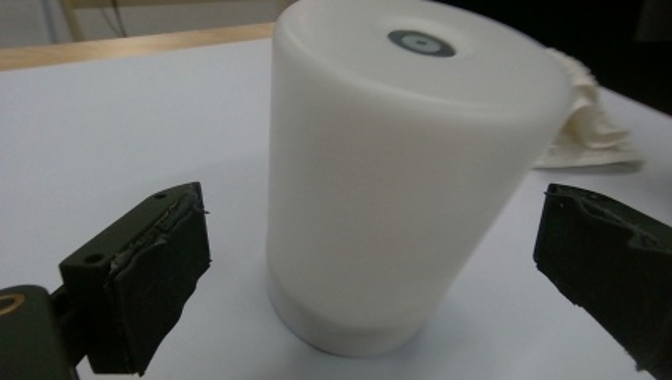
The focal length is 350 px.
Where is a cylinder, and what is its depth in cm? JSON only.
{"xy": [420, 97], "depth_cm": 7.0}
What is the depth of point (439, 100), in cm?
7.0
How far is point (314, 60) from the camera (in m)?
0.08
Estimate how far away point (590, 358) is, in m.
0.16
